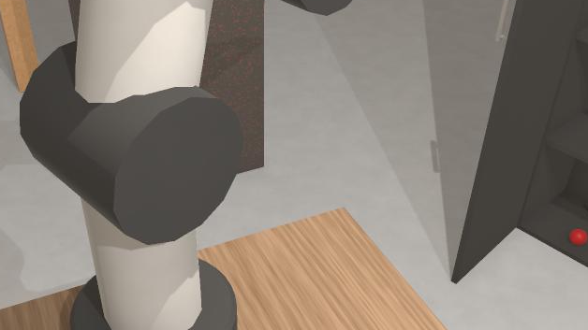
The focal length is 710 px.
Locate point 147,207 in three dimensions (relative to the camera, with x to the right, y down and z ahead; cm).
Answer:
(-8.9, 2.5, 42.2)

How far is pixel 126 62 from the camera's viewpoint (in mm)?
400

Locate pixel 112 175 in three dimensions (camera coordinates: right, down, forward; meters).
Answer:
(-0.102, 0.006, 0.393)

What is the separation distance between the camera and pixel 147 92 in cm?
41.0

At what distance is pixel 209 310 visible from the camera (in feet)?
1.829

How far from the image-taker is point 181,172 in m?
0.431

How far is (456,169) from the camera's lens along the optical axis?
6.737 feet

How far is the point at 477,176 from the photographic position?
4.924ft

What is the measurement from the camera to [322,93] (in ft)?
7.795

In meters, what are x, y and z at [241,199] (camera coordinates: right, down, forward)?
(-0.144, 0.094, 1.916)

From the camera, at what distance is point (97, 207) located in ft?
1.399

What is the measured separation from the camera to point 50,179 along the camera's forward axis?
1965mm
